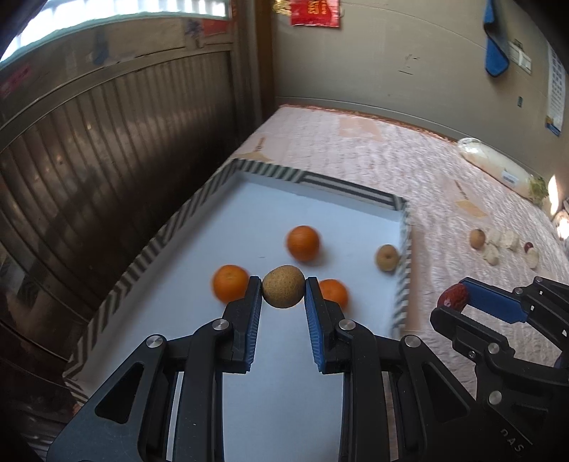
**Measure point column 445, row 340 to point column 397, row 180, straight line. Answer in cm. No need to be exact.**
25 cm

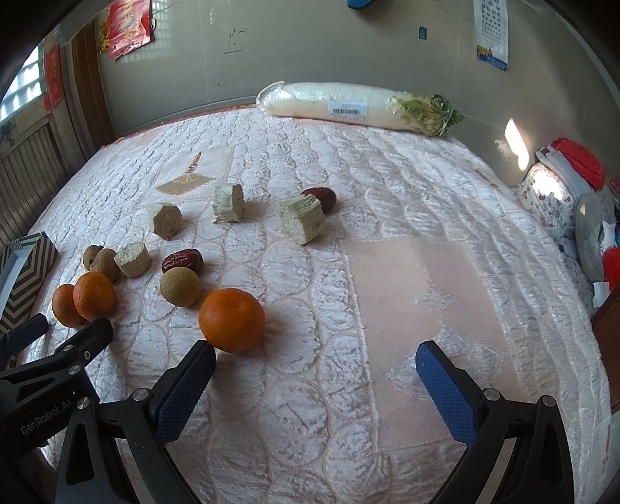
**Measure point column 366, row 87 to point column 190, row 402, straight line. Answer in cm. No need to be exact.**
42 cm

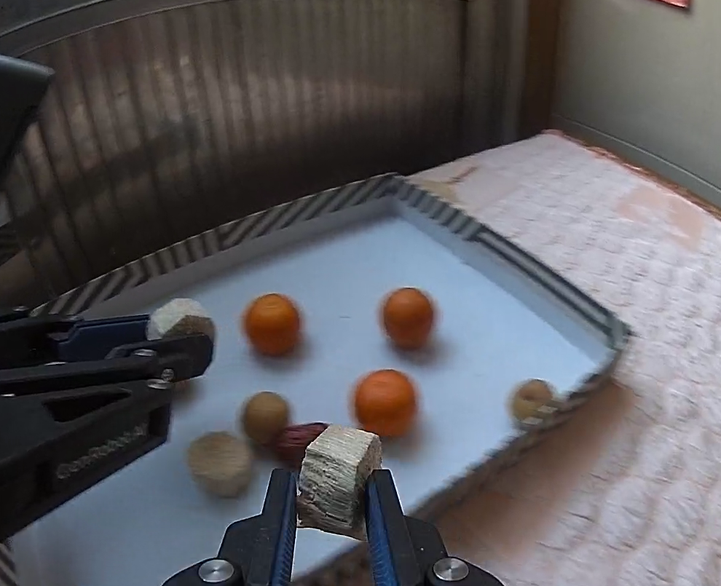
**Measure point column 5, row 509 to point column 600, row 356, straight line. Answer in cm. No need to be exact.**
28 cm

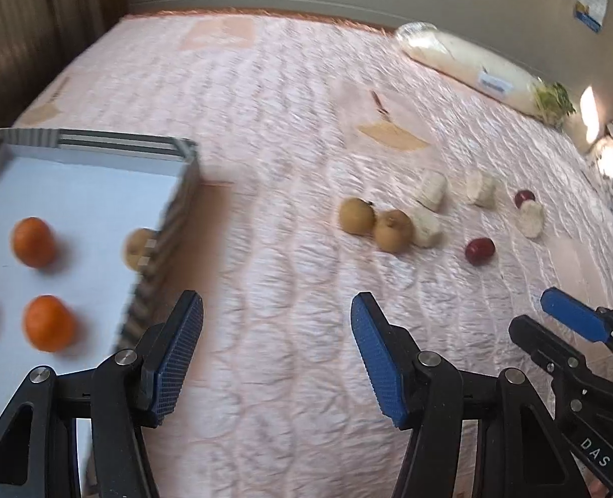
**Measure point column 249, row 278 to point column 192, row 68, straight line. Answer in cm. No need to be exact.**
27 cm

